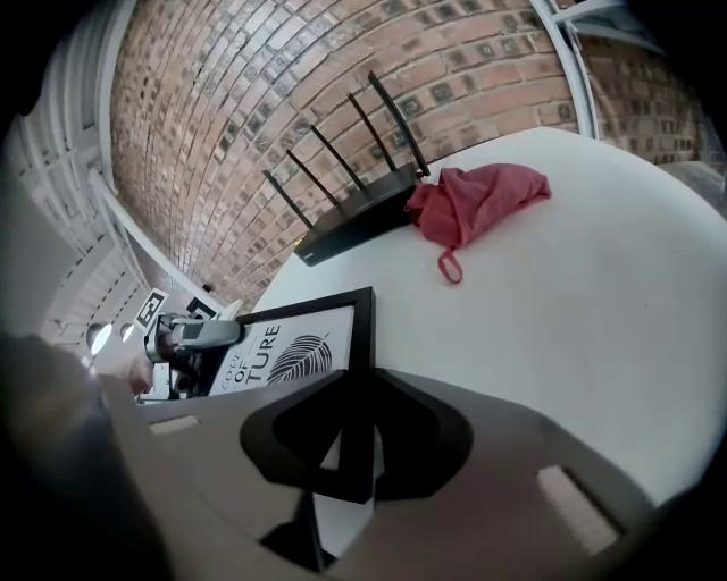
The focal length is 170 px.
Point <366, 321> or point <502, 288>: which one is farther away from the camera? point <366, 321>
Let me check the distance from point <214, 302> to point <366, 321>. 160.2 centimeters
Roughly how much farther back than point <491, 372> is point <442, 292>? 5.4 centimeters
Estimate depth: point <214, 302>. 116.1 centimeters
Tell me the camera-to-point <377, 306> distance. 15.7 centimeters
